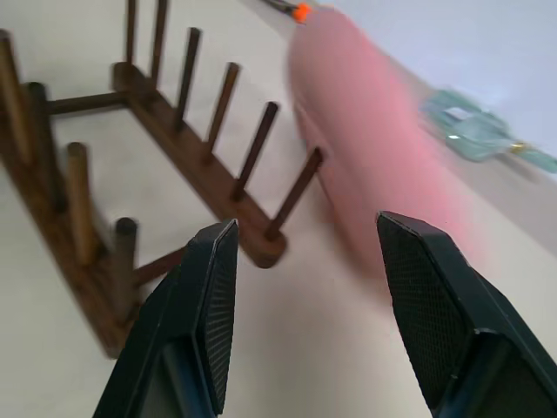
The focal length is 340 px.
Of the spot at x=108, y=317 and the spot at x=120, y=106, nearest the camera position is the spot at x=108, y=317.
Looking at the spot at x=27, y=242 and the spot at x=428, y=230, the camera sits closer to the spot at x=428, y=230.
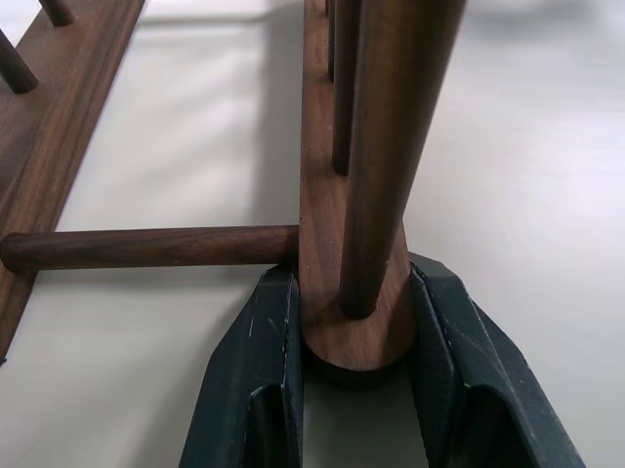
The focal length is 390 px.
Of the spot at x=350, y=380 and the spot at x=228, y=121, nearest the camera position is the spot at x=350, y=380.
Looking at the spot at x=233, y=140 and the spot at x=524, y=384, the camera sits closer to the spot at x=524, y=384.
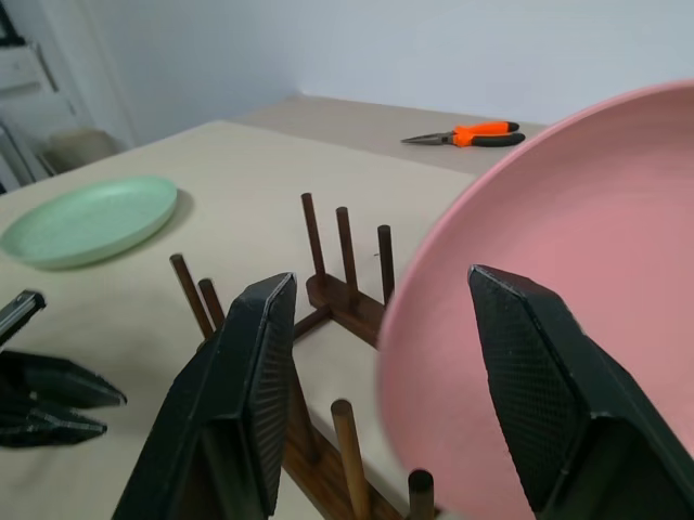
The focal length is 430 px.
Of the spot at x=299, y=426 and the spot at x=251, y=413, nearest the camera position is the spot at x=251, y=413.
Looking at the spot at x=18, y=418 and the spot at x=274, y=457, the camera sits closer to the spot at x=274, y=457.
